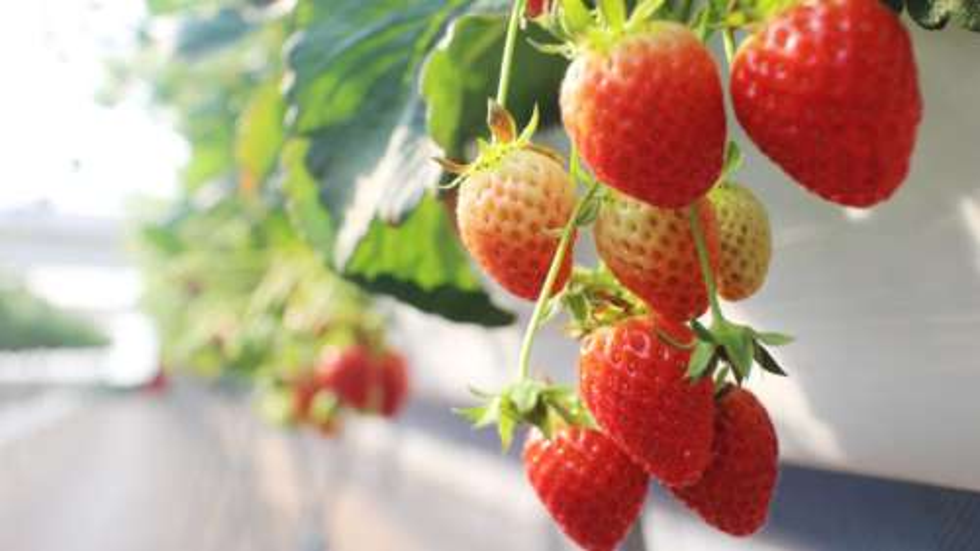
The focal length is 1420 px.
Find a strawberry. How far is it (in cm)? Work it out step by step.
Location: (516, 210)
Edges: (498, 108), (528, 299)
Apparent size = √((528 - 498)² + (299 - 108)²) = 193 px
Physical size ≈ 4.4 cm
Distance from the camera = focal length × physical size / apparent size = 1420 × 4.4 / 193 = 32.4 cm
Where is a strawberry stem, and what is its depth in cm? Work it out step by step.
Location: (553, 269)
Edges: (518, 379), (577, 151)
Apparent size = √((577 - 518)² + (379 - 151)²) = 236 px
Physical size ≈ 5.5 cm
Distance from the camera = focal length × physical size / apparent size = 1420 × 5.5 / 236 = 33.1 cm
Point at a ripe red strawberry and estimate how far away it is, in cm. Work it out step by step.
Location: (647, 114)
Edges: (616, 40), (686, 204)
Apparent size = √((686 - 616)² + (204 - 40)²) = 178 px
Physical size ≈ 3.6 cm
Distance from the camera = focal length × physical size / apparent size = 1420 × 3.6 / 178 = 28.7 cm
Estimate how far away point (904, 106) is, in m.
0.275
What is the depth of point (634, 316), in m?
0.335
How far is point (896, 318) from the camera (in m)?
0.398
